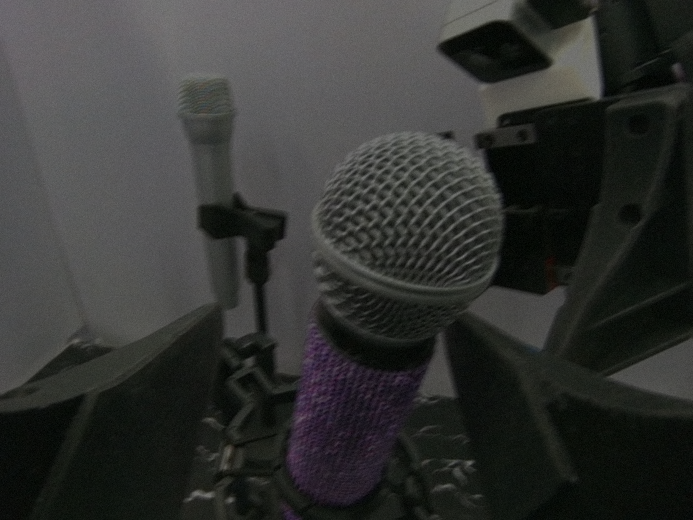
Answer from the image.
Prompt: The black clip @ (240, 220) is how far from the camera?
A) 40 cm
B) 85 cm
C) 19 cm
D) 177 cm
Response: A

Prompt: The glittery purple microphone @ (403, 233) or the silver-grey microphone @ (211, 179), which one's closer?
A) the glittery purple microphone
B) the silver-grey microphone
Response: A

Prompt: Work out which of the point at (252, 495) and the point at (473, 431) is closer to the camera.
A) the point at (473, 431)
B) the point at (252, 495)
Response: A

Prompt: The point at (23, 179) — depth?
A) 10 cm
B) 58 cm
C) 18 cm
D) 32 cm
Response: B

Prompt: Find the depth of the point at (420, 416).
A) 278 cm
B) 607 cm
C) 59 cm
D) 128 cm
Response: C

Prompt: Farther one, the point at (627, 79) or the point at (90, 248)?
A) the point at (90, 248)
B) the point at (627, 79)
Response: A

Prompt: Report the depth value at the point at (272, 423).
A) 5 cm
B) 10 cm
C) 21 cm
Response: C

